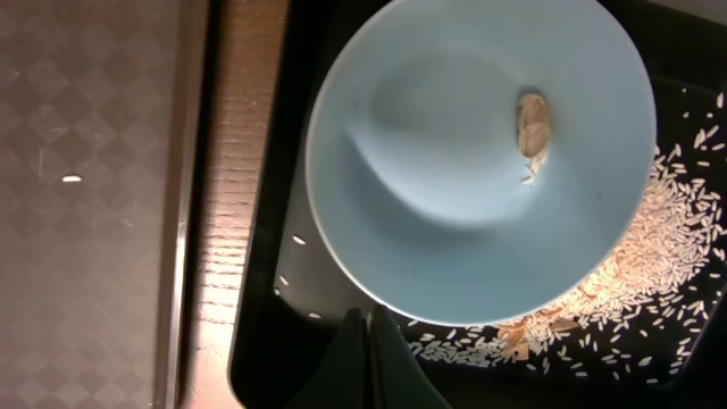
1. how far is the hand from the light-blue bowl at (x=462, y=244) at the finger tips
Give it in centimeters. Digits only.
9.3
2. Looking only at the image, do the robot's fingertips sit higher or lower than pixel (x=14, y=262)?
lower
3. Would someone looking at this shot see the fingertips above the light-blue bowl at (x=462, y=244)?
no
